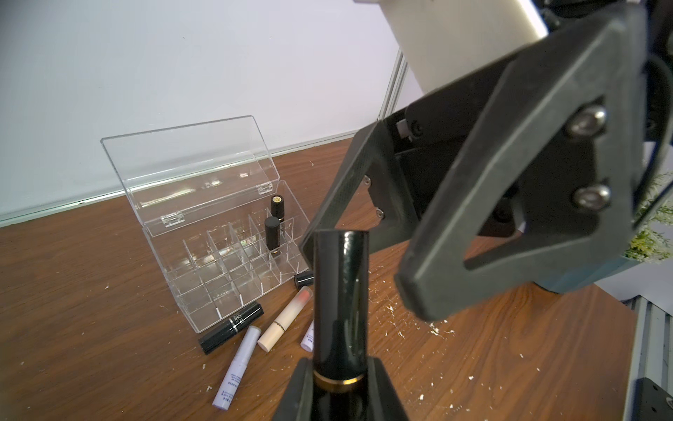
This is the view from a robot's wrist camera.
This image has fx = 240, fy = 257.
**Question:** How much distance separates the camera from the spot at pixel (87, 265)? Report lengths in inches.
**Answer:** 13 in

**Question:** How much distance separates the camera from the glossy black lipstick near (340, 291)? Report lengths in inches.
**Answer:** 3 in

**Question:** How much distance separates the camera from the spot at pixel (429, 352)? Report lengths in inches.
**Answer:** 13 in

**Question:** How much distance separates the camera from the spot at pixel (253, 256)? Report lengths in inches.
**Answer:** 14 in

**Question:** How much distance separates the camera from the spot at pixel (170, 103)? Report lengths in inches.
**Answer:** 16 in

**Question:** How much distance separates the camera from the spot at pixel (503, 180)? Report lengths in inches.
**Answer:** 2 in

